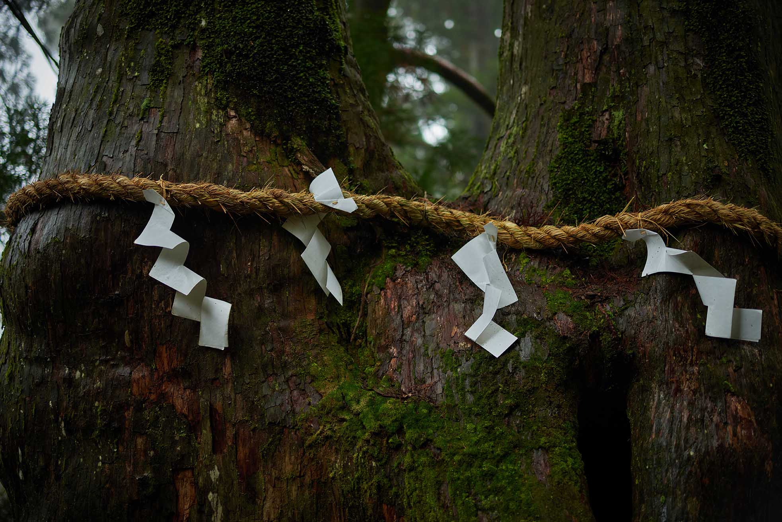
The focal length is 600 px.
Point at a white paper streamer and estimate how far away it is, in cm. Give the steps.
Pixel: (183, 275)
Endpoints: (144, 191), (221, 349)
Size in pixels = sqrt((221 - 144)**2 + (349 - 191)**2) = 176 px
Physical size ~ 27.9 cm
Distance from the camera = focal length * physical size / size in pixels = 600 * 27.9 / 176 = 95.1 cm
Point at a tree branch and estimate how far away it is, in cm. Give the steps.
Pixel: (446, 74)
Endpoints: (395, 47), (493, 102)
Size in pixels = sqrt((493 - 395)**2 + (102 - 47)**2) = 112 px
Physical size ~ 51.6 cm
Distance from the camera = focal length * physical size / size in pixels = 600 * 51.6 / 112 = 276.4 cm
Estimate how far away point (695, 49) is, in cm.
110.9
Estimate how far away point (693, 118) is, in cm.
107.5
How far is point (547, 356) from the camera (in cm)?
95.5
